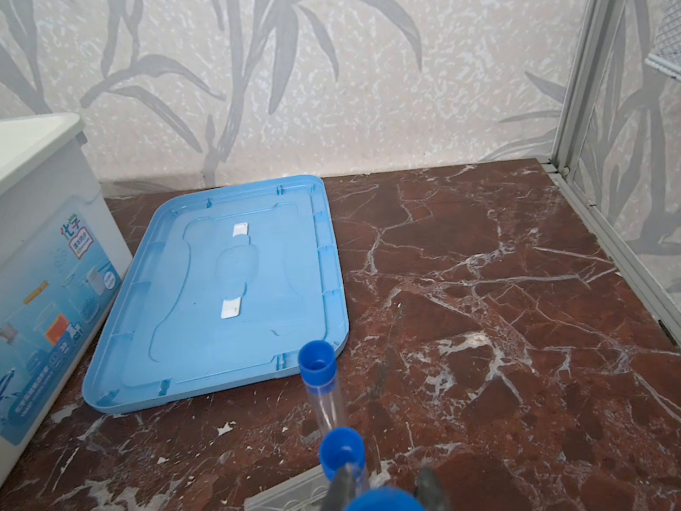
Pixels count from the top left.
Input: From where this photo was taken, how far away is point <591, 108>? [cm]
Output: It's roughly 52.7cm from the lens.
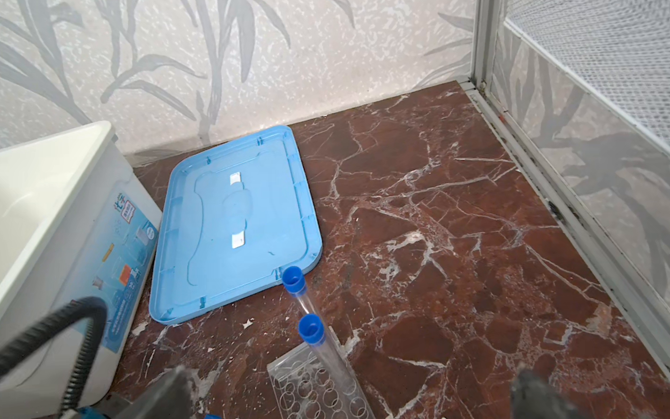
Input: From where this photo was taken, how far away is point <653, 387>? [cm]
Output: It's roughly 27.4cm from the lens.
